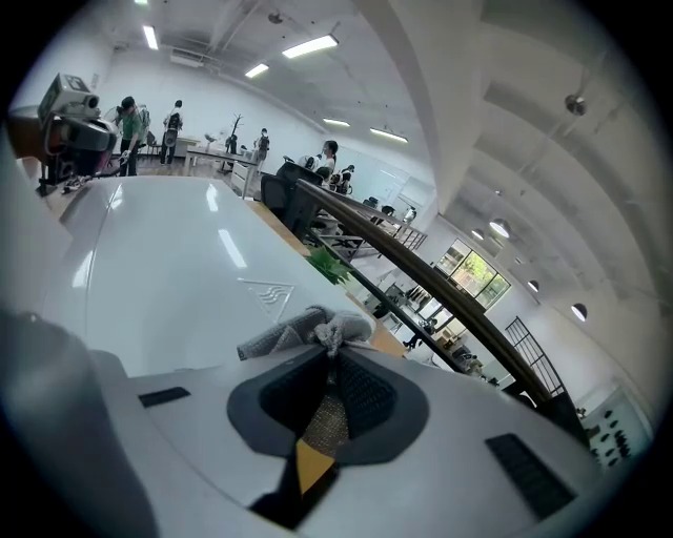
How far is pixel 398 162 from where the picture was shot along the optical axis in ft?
14.099

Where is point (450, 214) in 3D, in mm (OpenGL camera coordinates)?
(4618, 2129, -5419)

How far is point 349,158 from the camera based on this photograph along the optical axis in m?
4.899

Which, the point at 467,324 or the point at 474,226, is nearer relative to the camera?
the point at 467,324

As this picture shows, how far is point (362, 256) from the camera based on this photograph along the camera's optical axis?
2652mm

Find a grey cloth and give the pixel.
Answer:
(305, 331)

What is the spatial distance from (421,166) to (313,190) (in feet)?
16.050

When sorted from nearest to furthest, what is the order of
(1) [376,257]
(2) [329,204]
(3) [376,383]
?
(3) [376,383] → (2) [329,204] → (1) [376,257]

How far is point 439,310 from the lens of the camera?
6955mm

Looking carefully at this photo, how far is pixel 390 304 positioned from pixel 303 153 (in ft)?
21.710

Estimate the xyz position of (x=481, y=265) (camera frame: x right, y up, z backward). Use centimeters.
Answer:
(586.0, 9.9, -510.6)

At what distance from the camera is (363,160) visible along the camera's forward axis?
4734mm

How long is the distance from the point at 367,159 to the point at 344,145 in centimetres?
106.3

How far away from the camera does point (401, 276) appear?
24.608ft

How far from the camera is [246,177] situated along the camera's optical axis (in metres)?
1.320

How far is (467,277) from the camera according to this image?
5506 mm

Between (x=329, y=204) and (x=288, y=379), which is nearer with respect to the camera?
(x=288, y=379)

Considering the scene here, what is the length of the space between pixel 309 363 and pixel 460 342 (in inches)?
351.15
